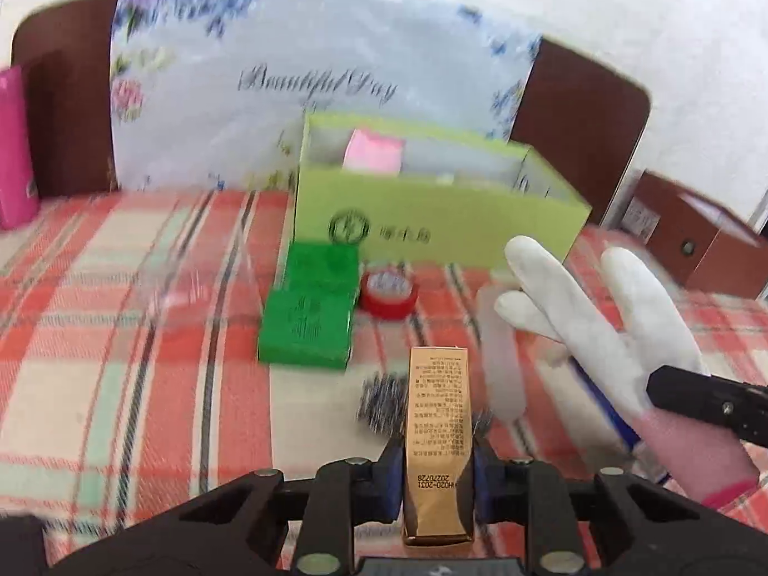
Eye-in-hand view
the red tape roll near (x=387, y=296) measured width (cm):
4.4
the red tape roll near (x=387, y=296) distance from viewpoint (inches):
12.2
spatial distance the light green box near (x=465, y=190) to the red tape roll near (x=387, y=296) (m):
0.113
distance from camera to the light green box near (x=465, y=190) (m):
0.331
